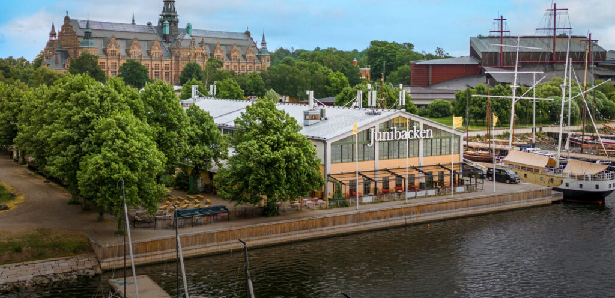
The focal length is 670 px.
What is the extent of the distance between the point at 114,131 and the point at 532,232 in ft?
118

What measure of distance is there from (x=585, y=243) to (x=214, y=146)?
115ft

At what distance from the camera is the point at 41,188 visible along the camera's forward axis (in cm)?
6581

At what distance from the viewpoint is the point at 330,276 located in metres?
45.4

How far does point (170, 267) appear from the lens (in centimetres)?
4638

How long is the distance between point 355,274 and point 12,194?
113 ft

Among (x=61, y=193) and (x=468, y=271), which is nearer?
(x=468, y=271)

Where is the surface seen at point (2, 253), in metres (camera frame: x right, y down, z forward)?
(-20.55, 7.01, 45.16)

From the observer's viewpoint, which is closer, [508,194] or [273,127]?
[273,127]

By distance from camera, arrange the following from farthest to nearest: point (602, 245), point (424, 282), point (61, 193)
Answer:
point (61, 193), point (602, 245), point (424, 282)

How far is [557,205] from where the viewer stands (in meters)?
70.1

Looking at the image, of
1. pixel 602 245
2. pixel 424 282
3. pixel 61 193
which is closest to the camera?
pixel 424 282

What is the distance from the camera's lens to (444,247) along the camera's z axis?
52938 millimetres

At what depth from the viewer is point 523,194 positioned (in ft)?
225

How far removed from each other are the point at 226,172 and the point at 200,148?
9.63m

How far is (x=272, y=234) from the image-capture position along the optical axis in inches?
2055

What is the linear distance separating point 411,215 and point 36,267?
31399mm

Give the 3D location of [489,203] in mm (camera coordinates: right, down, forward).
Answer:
(17696, 5353, 65375)

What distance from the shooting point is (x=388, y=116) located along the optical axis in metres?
67.0

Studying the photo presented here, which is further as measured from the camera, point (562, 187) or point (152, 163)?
point (562, 187)

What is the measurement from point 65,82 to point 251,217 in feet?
83.2

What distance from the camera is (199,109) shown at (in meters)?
67.1

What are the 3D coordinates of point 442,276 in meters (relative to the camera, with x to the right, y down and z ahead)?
(9.26, 8.73, 45.91)
